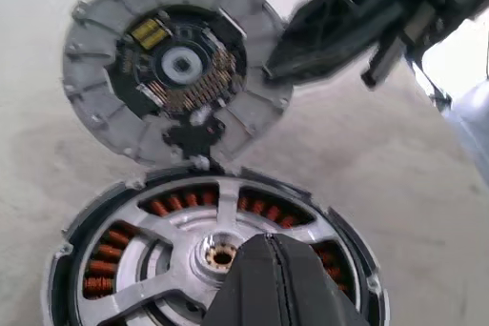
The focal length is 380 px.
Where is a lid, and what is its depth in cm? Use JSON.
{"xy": [165, 84], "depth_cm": 15.3}
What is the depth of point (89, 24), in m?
0.146
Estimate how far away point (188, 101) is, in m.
0.154
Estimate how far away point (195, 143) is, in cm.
15.3
